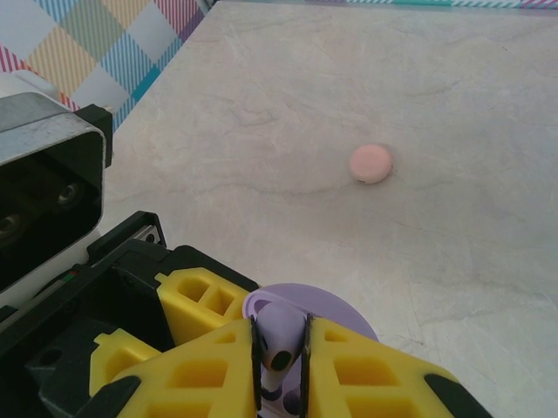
Input: Using the pink round disc as the anchor, say whether the earbud is right or left of it in the image.
[A] left
[B] right
Output: A
Input: Robot gripper fingers open to 2 centimetres: is the pink round disc narrow enough to fit between them?
[A] No
[B] Yes
Output: A
Input: With the pink round disc as the fixed target, is the earbud moved down or up in the image?
[A] up
[B] down
Output: A
Input: With the earbud as the destination, does the pink round disc travel closer to the camera or farther from the camera?
[A] closer
[B] farther
Output: A
